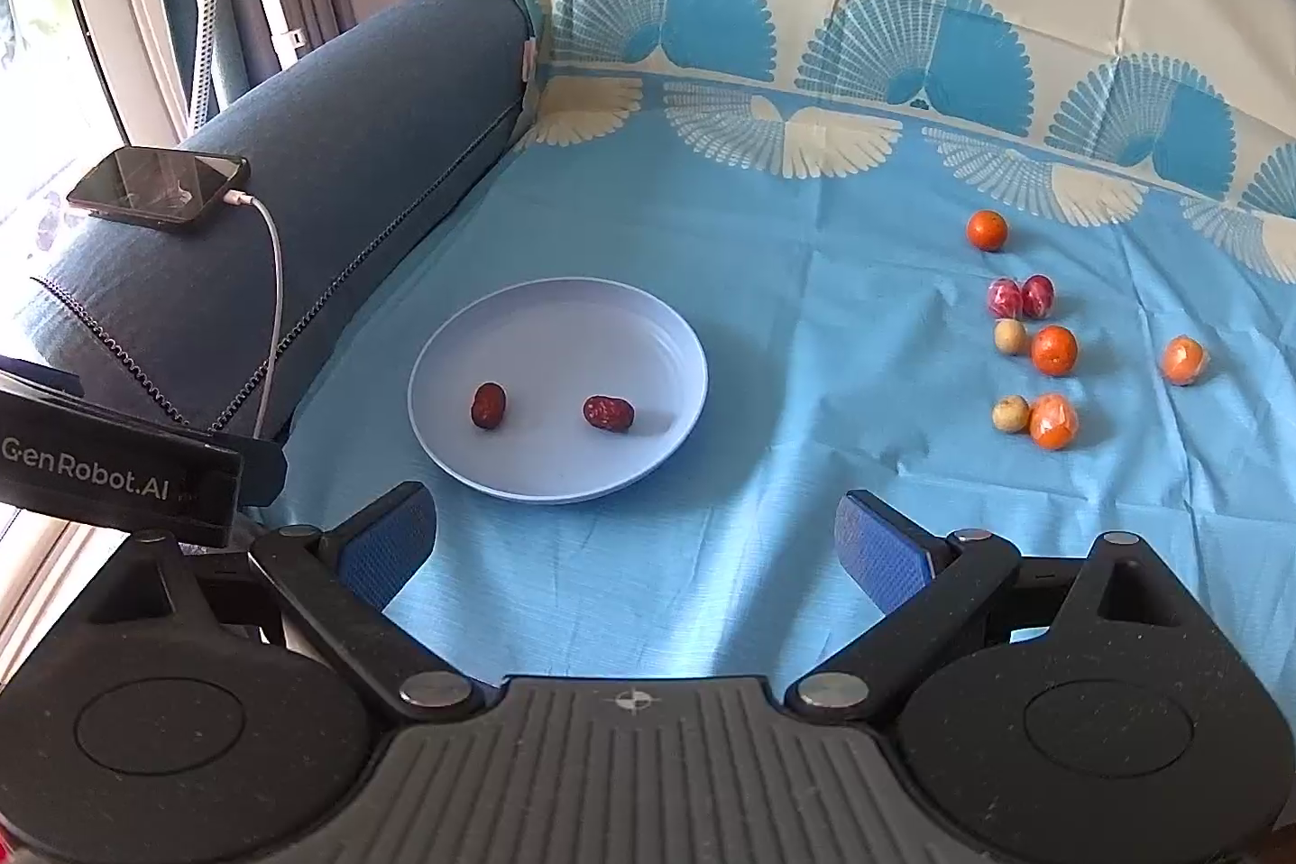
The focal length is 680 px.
1. Which side of the image centre is crowded by the phone, right or left?
left
2. Counting sideways only, which of the rounder date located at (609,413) or the phone sits farther from the right side of the frame?
the phone
3. After mirroring the image left-to-right, would the rounder date sit to the left or right of the orange located at (1055,421)?
right
